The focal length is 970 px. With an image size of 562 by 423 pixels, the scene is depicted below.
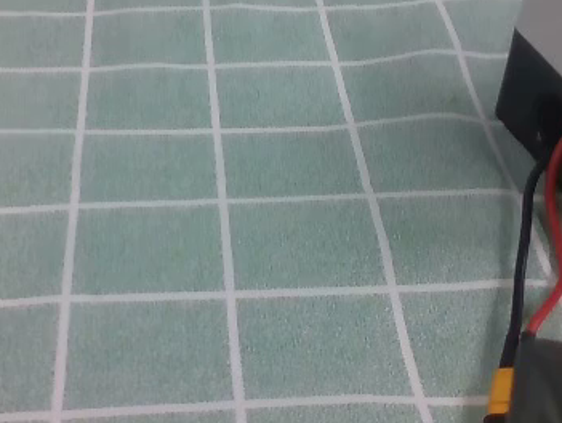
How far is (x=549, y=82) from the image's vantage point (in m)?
0.315

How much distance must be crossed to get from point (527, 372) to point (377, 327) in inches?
6.49

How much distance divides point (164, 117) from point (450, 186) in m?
0.102

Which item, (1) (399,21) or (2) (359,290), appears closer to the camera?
(2) (359,290)

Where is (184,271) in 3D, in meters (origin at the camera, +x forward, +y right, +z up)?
(0.288, -0.029, -0.018)

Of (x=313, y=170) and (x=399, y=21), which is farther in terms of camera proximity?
(x=399, y=21)

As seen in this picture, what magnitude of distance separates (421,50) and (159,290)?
15.6 cm

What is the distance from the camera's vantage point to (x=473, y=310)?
0.282 metres

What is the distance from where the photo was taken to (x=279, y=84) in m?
0.360

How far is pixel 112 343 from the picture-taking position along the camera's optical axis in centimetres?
26.7

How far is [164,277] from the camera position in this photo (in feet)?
0.939

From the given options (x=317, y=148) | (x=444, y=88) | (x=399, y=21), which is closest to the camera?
(x=317, y=148)

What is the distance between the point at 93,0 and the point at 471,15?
154mm

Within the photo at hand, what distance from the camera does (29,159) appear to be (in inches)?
12.72

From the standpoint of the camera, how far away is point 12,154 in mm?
325

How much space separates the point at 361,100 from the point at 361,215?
6.1cm

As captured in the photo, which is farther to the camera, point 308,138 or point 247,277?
point 308,138

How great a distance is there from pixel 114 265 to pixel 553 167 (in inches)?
5.59

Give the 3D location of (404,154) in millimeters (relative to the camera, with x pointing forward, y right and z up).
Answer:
(333, 42, 19)

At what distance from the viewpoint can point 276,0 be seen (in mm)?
402

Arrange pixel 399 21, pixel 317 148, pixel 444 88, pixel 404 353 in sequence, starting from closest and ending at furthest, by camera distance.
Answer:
pixel 404 353, pixel 317 148, pixel 444 88, pixel 399 21

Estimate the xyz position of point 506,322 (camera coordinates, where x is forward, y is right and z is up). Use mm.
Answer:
(279, 63, -31)

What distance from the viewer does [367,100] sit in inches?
13.94
